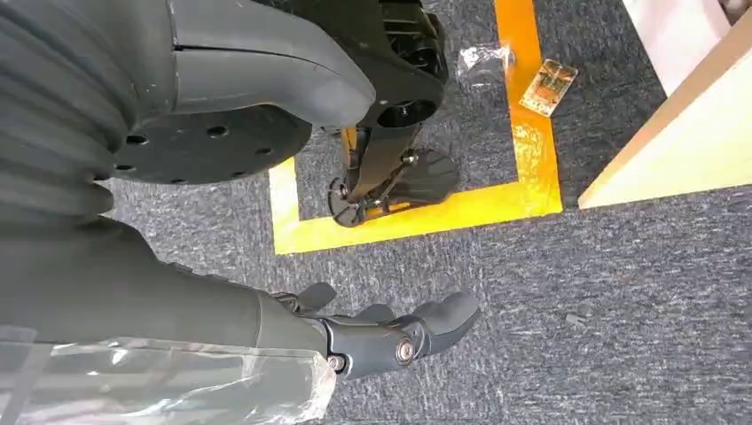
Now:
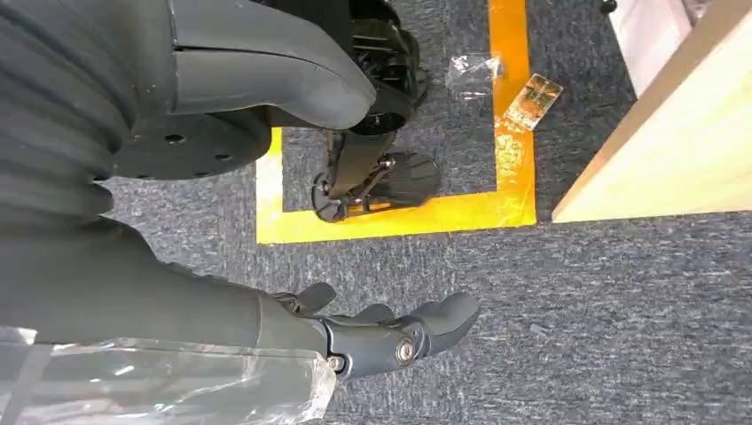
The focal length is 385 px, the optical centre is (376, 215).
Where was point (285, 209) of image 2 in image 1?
[301, 217]
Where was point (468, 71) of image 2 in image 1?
[478, 62]
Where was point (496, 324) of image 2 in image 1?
[529, 317]
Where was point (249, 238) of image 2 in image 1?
[267, 250]
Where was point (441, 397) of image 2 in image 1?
[479, 397]
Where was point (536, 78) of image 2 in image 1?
[548, 63]
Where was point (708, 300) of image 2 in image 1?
[751, 276]
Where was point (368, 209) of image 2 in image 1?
[387, 210]
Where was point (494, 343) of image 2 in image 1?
[529, 337]
